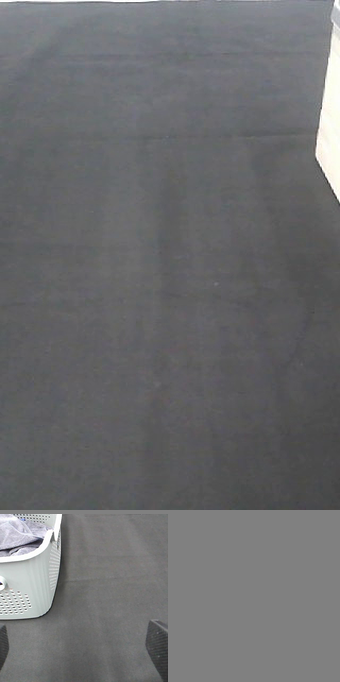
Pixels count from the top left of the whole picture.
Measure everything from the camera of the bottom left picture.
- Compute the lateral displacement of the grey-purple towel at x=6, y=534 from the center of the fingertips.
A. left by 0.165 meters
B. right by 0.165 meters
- A.
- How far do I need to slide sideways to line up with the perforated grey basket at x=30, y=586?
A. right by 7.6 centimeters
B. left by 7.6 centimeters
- B.
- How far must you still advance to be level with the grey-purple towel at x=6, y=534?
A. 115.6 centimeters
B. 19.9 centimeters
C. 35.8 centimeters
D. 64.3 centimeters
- C.
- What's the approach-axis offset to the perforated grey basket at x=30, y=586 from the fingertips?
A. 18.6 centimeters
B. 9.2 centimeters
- A.
